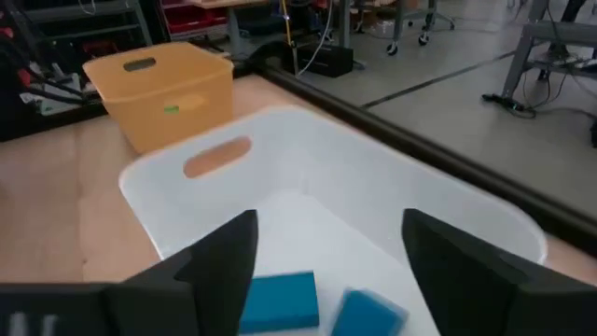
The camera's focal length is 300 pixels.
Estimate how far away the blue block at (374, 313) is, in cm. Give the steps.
True span: about 3.8 cm
Edge pixels: (339, 313), (406, 313)
Span in the image = 406 - 339 = 67 px
Depth = focal length * true span / span in the image = 300 * 3.8 / 67 = 17.0 cm
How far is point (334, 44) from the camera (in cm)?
311.9
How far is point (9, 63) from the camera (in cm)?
38.6
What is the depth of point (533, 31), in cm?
188.4
